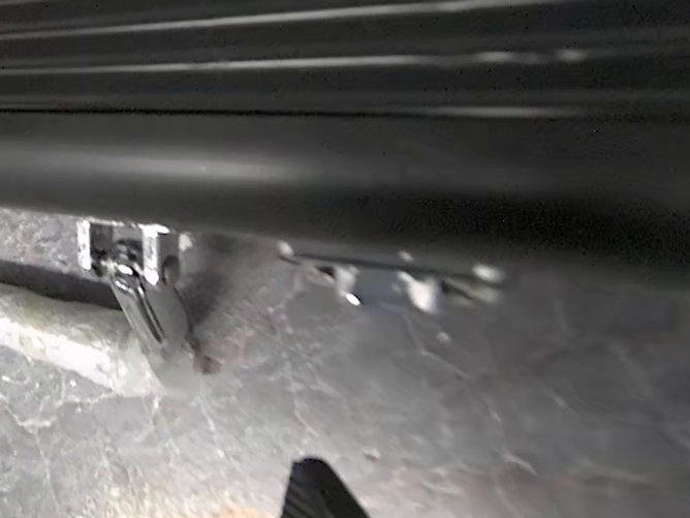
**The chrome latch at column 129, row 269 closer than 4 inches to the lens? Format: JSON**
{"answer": false}

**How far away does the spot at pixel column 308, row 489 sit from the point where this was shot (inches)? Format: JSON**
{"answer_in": 3.9}

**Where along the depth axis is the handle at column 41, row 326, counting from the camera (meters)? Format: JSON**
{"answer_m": 0.158}

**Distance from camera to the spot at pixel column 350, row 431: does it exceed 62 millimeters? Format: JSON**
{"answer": true}

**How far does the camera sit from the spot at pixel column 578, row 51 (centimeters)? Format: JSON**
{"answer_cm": 7.5}

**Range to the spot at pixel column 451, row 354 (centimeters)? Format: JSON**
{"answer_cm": 14.5}

